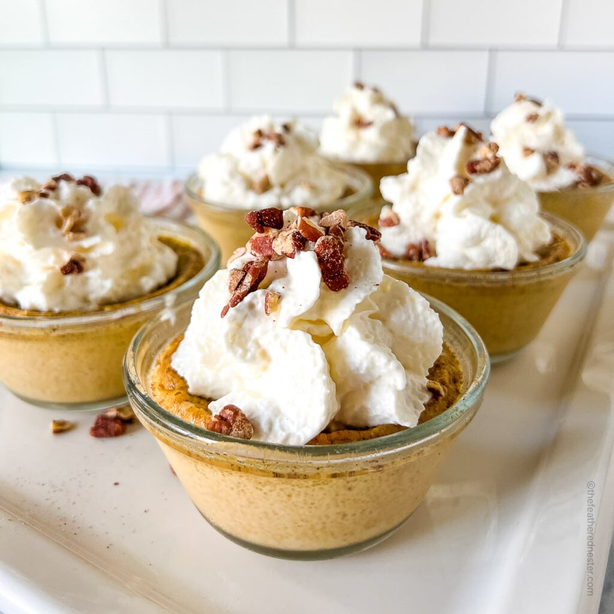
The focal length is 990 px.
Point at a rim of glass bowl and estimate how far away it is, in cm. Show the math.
Location: (325, 450)
Opposite edges: (141, 410), (479, 398)
Size in the image = sqrt((479 - 141)^2 + (410 - 398)^2) = 338 px
Physical size ≈ 8.1 cm
Depth = focal length * physical size / size in the image = 990 * 8.1 / 338 = 23.7 cm
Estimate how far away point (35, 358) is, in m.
0.297
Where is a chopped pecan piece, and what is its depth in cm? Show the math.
Location: (245, 281)
Opposite edges: (221, 314), (264, 258)
Size in the image = sqrt((264 - 221)^2 + (314 - 258)^2) = 71 px
Physical size ≈ 1.8 cm
Depth = focal length * physical size / size in the image = 990 * 1.8 / 71 = 25.1 cm
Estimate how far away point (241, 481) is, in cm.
23.2
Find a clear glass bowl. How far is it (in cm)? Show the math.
Location: (306, 474)
Opposite edges: (168, 459), (438, 464)
Size in the image = sqrt((438 - 168)^2 + (464 - 459)^2) = 270 px
Physical size ≈ 6.5 cm
Depth = focal length * physical size / size in the image = 990 * 6.5 / 270 = 23.8 cm
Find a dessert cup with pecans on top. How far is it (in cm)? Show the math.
Location: (306, 390)
Opposite edges: (183, 481), (433, 300)
Size in the image = sqrt((433 - 183)^2 + (481 - 300)^2) = 309 px
Physical size ≈ 7.7 cm
Depth = focal length * physical size / size in the image = 990 * 7.7 / 309 = 24.7 cm
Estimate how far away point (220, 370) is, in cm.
25.3
